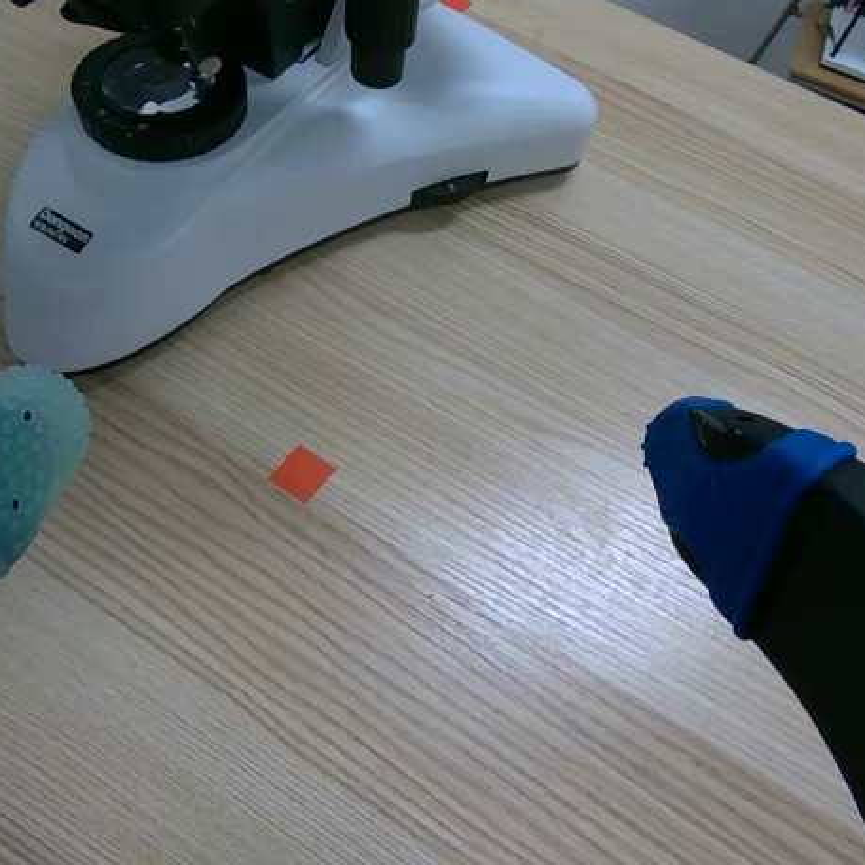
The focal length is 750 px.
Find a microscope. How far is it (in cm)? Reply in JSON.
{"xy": [279, 101], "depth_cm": 29.6}
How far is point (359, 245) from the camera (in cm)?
36.5
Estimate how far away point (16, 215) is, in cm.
28.2
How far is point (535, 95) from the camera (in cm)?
35.9
